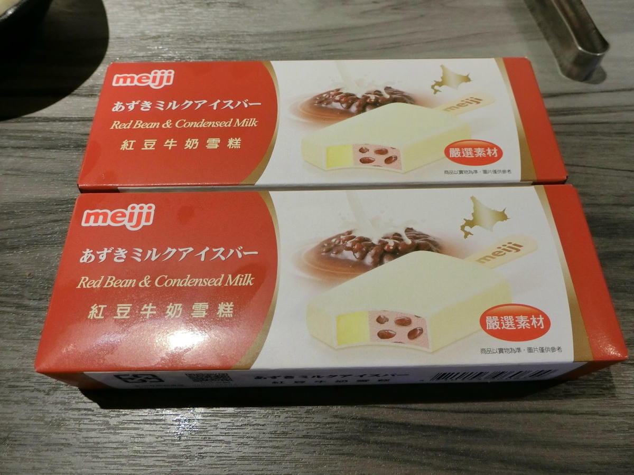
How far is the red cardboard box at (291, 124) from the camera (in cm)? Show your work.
Edges: (89, 133), (551, 124)
Physical size ≈ 17.1 cm
Apparent size = √((551 − 89)² + (133 − 124)²) = 462 px
Focal length ≈ 460 px
Distance from the camera = focal length × physical size / apparent size = 460 × 17.1 / 462 = 17.0 cm
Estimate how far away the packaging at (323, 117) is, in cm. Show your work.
Edges: (90, 129), (550, 123)
Physical size ≈ 17.0 cm
Apparent size = √((550 − 90)² + (129 − 123)²) = 460 px
Distance from the camera = focal length × physical size / apparent size = 460 × 17.0 / 460 = 17.0 cm
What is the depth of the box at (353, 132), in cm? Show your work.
Edges: (91, 126), (550, 120)
Physical size ≈ 16.9 cm
Apparent size = √((550 − 91)² + (126 − 120)²) = 459 px
Distance from the camera = focal length × physical size / apparent size = 460 × 16.9 / 459 = 16.9 cm
